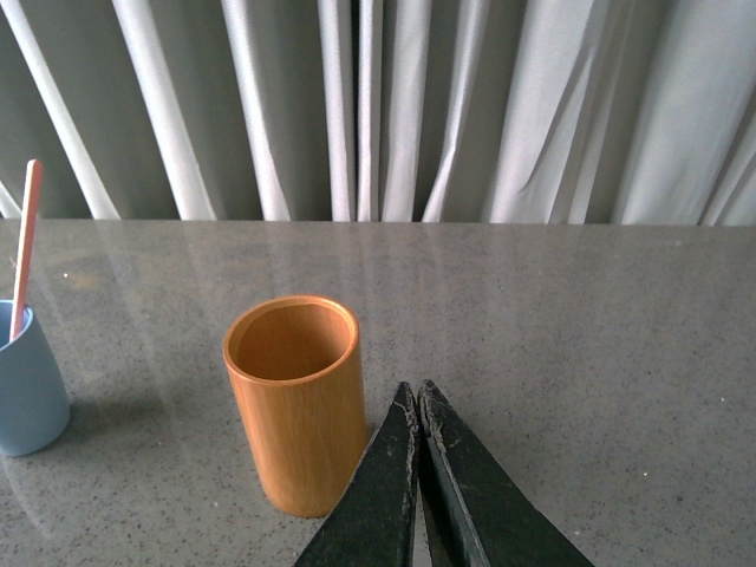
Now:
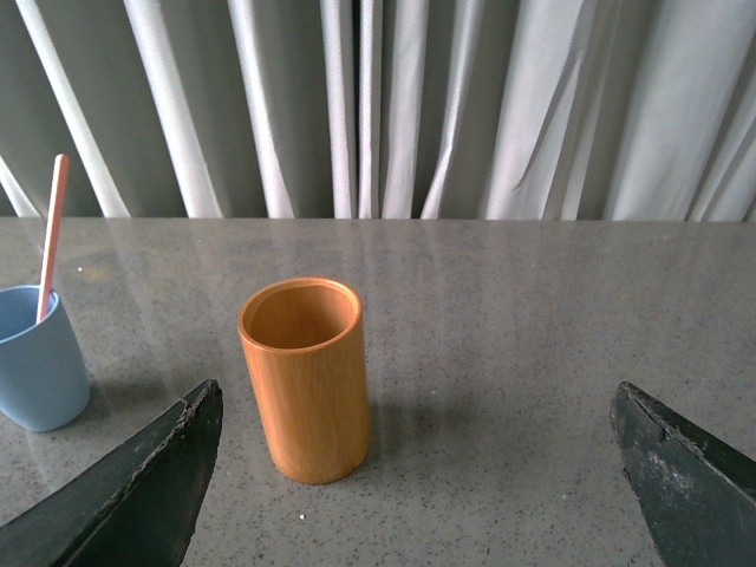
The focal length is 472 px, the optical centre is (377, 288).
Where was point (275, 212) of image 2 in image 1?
[271, 213]
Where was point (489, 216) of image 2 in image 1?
[494, 219]
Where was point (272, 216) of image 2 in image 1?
[267, 219]
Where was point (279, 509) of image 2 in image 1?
[269, 546]
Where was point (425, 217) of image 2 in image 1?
[427, 220]
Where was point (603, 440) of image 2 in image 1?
[617, 467]
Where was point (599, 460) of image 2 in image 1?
[614, 490]
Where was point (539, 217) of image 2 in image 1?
[545, 221]
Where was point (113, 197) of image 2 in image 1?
[102, 198]
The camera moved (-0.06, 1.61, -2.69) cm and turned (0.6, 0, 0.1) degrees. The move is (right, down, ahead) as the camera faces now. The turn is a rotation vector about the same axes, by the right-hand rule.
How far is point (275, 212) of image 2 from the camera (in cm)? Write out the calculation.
Match in image 1: (271, 213)
Lens distortion: small
With the camera's turn undone = (271, 213) rotated by (-0.6, 0, -0.1) degrees = (271, 218)
Disparity in y = 218 - 212 = 6 px, too small to triangulate
Depth: about 71.7 cm
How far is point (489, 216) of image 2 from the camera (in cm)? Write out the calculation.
Match in image 1: (494, 219)
Lens distortion: small
With the camera's turn undone = (494, 219) rotated by (-0.6, 0, -0.1) degrees = (494, 224)
Disparity in y = 224 - 216 = 8 px, too small to triangulate
Depth: about 70.8 cm
